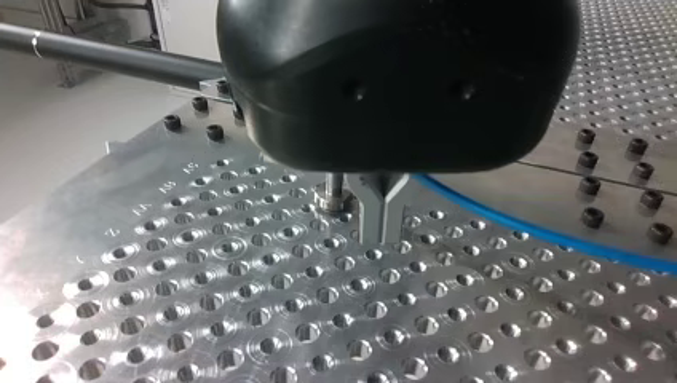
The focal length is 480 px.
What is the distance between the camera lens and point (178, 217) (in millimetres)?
230

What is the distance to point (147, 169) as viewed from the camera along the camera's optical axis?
26.2 centimetres

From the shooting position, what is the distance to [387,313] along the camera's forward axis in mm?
188

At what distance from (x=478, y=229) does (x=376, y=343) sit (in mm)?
87

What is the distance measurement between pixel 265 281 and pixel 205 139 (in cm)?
12.7

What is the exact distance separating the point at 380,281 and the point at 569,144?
176 mm

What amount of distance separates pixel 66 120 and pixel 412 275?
1.860 meters

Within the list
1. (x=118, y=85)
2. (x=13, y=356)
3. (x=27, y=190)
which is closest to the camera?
(x=13, y=356)

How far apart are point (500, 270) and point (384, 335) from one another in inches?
2.54

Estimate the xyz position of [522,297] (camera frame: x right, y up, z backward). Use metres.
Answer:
(0.073, -0.037, -0.198)

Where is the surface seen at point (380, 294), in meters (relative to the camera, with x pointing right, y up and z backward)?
(0.015, -0.036, -0.196)

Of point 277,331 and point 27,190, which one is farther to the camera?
point 27,190

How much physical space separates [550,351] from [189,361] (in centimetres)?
12.8

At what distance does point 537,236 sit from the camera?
225 millimetres

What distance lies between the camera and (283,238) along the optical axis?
221mm

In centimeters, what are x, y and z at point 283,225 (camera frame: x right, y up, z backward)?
(-2.9, -0.9, -22.9)

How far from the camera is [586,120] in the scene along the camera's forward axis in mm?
333

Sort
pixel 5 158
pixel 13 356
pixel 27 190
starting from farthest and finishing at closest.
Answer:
1. pixel 5 158
2. pixel 27 190
3. pixel 13 356

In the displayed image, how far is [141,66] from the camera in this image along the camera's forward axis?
46.7 cm

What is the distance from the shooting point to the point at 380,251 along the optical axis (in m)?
0.217

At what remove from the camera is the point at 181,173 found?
0.859ft

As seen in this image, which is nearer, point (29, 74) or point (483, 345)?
point (483, 345)
